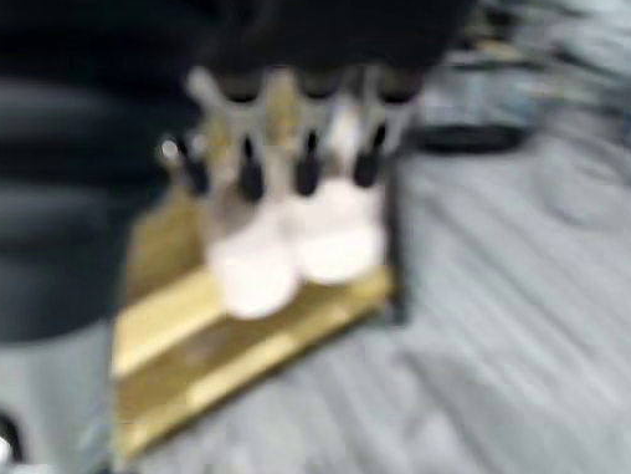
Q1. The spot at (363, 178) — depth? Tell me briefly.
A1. It's 17.7cm away.

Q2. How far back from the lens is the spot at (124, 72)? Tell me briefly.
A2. Approximately 6.5cm.

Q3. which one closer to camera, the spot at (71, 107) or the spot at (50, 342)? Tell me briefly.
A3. The spot at (71, 107) is the nearer one.

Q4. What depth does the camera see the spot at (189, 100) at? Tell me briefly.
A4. It's roughly 8.0cm from the lens.

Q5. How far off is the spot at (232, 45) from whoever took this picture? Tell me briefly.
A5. I'd estimate 8.3cm.

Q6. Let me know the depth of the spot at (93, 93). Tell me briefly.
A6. That's 6.4cm.

